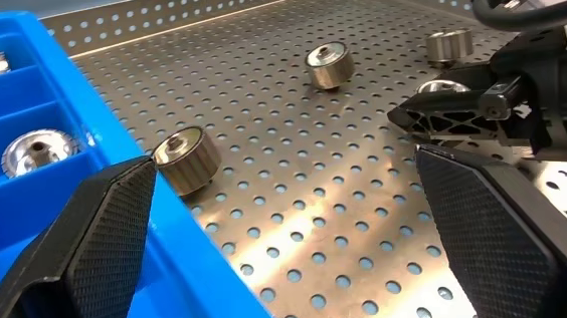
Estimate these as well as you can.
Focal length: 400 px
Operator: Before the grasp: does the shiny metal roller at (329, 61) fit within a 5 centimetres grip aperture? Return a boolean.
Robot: true
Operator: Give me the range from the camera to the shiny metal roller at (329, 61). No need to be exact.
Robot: about 31 centimetres
